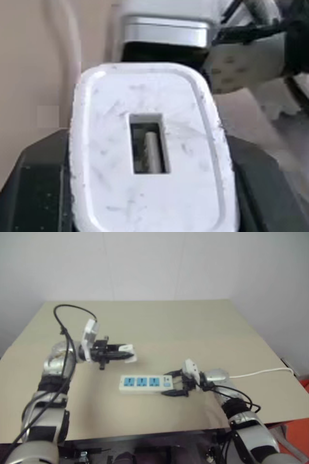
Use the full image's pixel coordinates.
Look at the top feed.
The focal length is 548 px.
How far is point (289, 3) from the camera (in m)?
0.353
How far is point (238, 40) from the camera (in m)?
0.341
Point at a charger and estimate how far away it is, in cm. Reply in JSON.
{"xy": [153, 230], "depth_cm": 7.0}
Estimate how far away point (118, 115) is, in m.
0.085
